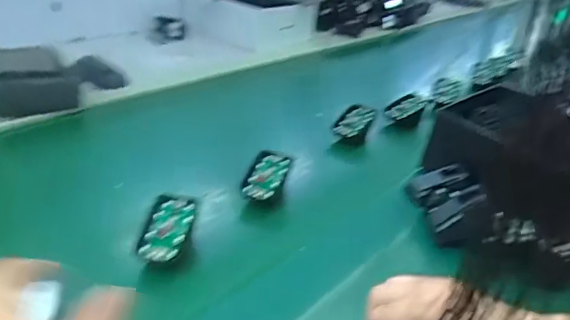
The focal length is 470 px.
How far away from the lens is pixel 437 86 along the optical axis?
86.4 centimetres

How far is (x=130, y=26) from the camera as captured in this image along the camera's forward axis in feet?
3.077

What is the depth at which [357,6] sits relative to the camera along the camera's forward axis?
1220 mm

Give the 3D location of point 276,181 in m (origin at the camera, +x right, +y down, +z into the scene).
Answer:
(-0.010, 0.024, 0.520)

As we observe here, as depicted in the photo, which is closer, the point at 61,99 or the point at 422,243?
the point at 422,243

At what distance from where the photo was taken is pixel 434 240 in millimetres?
482

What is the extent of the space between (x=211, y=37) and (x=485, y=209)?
0.826 meters

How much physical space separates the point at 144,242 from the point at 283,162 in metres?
0.184

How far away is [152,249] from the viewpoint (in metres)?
0.415

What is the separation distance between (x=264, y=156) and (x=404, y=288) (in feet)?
0.814

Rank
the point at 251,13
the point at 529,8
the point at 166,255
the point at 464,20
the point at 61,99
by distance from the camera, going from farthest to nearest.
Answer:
the point at 529,8 → the point at 464,20 → the point at 251,13 → the point at 61,99 → the point at 166,255

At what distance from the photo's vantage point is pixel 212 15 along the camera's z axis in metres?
1.028

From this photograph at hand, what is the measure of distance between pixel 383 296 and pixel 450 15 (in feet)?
4.626

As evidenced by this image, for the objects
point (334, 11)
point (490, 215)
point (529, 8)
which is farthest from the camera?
point (529, 8)

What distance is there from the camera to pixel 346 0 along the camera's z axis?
119.4 cm

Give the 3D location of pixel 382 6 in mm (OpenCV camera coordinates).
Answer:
(276, -437, 1334)

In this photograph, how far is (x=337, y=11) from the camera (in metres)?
1.173

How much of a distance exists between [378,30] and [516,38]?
33.51 inches

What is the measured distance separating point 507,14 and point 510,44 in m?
0.118

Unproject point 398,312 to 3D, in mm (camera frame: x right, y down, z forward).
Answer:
(78, 106, 326)

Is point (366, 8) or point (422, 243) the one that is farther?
point (366, 8)

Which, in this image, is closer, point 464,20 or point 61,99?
point 61,99

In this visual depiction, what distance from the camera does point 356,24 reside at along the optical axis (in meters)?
1.235
